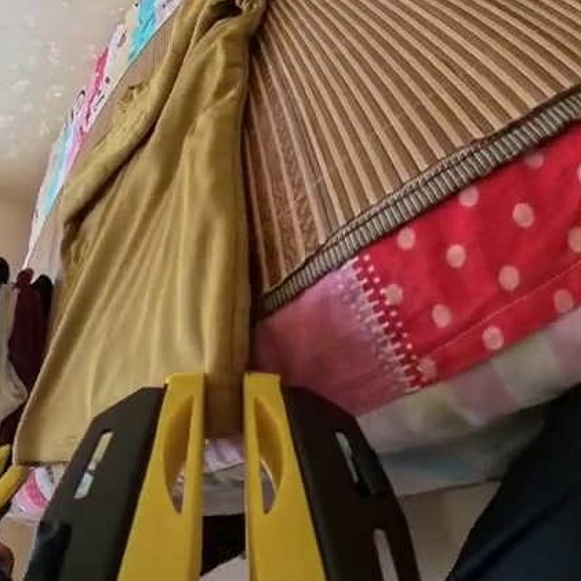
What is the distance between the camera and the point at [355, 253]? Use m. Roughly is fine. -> 0.15 metres
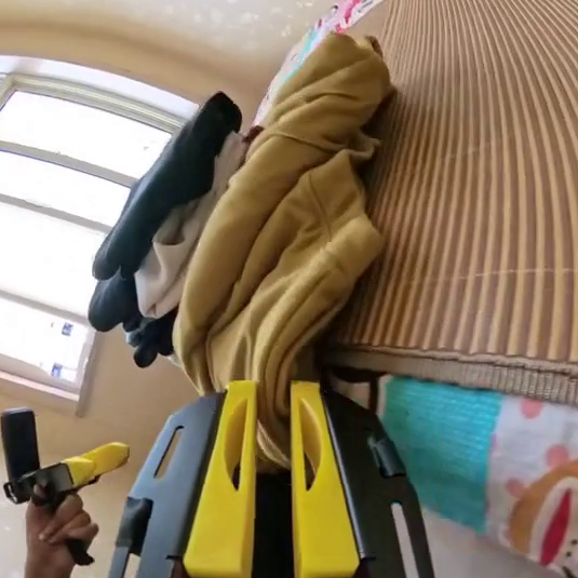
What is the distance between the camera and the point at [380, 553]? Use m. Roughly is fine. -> 0.05 metres
